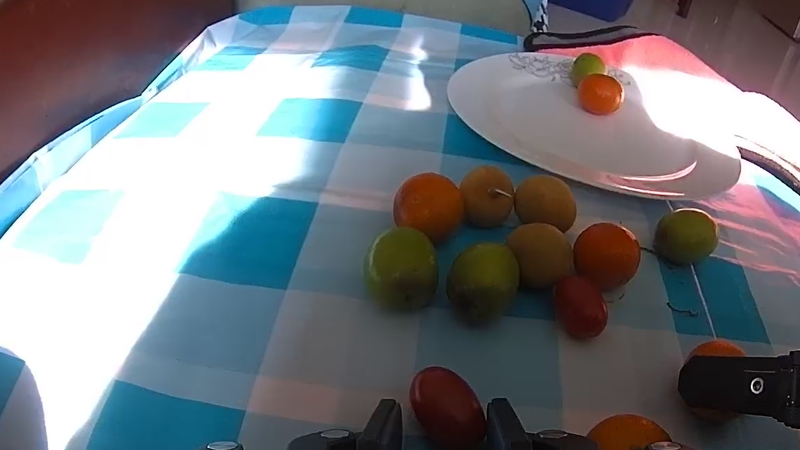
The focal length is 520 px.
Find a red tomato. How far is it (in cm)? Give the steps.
Pixel: (447, 407)
Edges: (419, 424), (476, 394)
Span in the image = √((476 − 419)² + (424 − 394)²) = 64 px
Actual span ≈ 2.0 cm
Distance from the camera = focal length × actual span / span in the image = 520 × 2.0 / 64 = 16.2 cm
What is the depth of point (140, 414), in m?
0.161
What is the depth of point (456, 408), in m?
0.154
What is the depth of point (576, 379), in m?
0.194
